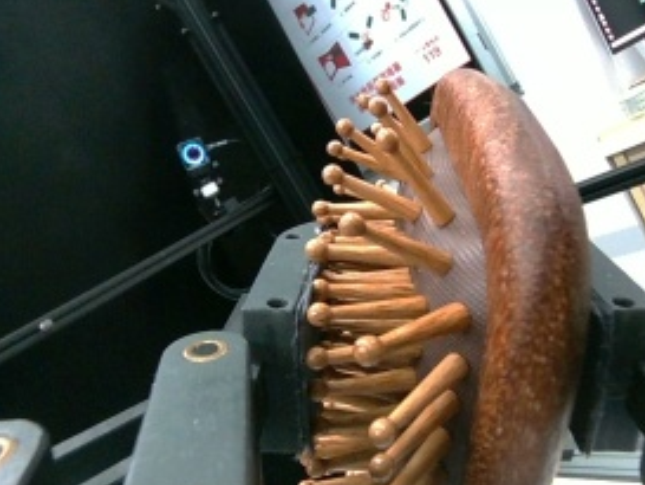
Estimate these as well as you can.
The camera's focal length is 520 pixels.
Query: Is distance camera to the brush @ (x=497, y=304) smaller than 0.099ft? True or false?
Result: false
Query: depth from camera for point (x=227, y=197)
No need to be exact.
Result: It's about 5ft away.
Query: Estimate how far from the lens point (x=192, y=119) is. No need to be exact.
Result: Looks like 5ft.
